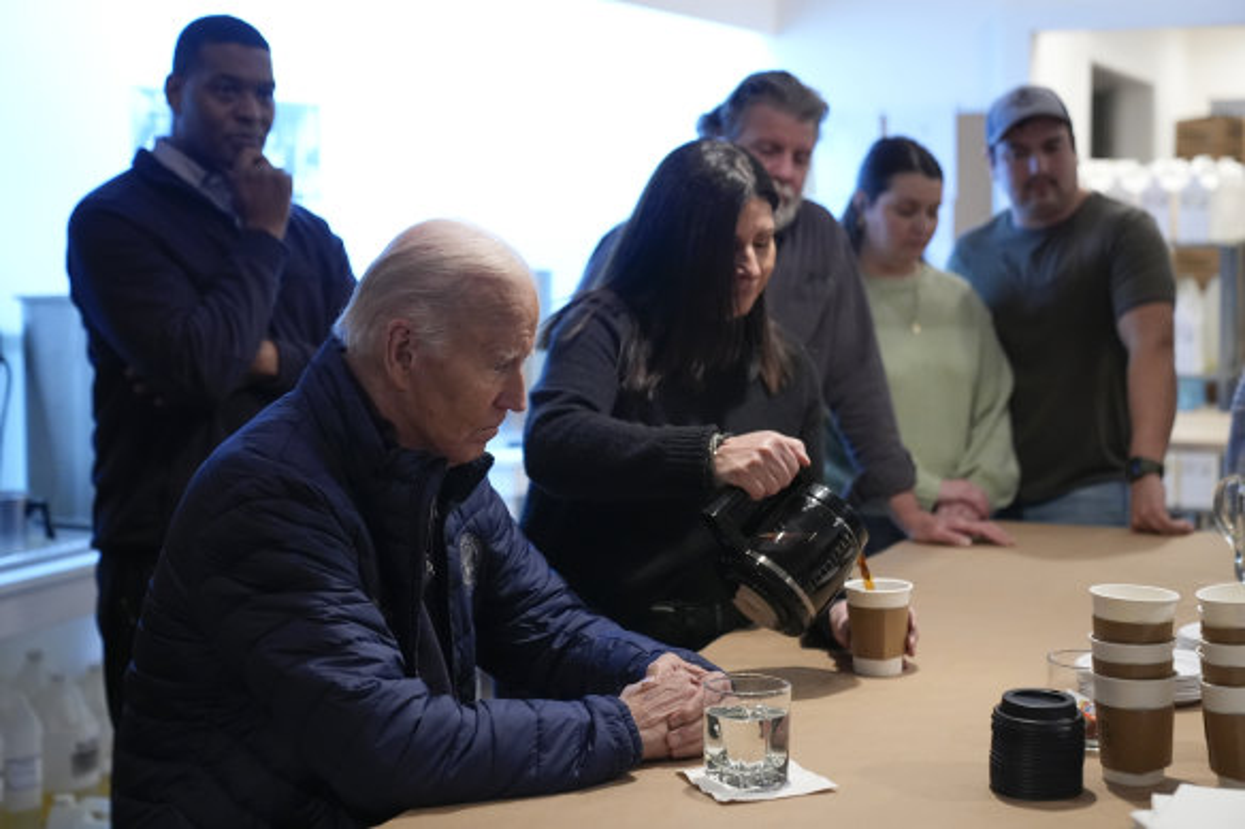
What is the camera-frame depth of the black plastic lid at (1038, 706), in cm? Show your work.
Opposite edges: (996, 707), (1078, 707)
Physical span parallel to the image plane: about 8.6 cm
Apparent span = 1078 - 996 = 82 px
Focal length: about 1520 px
Depth = focal length * physical span / apparent span = 1520 * 8.6 / 82 = 159.4 cm
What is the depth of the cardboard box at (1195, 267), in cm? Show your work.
Opposite edges: (1173, 266), (1219, 266)
Physical span parallel to the image plane: about 20.0 cm
Apparent span = 1219 - 1173 = 46 px
Depth = focal length * physical span / apparent span = 1520 * 20.0 / 46 = 660.9 cm
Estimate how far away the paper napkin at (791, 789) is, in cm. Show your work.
Opposite edges: (690, 784), (827, 777)
Physical span parallel to the image plane: about 14.5 cm
Apparent span = sqrt((827 - 690)^2 + (784 - 777)^2) = 137 px
Depth = focal length * physical span / apparent span = 1520 * 14.5 / 137 = 160.9 cm
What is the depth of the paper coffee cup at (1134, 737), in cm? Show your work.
Opposite edges: (1134, 679), (1134, 787)
Physical span parallel to the image plane: about 11.2 cm
Apparent span = 787 - 679 = 108 px
Depth = focal length * physical span / apparent span = 1520 * 11.2 / 108 = 157.6 cm
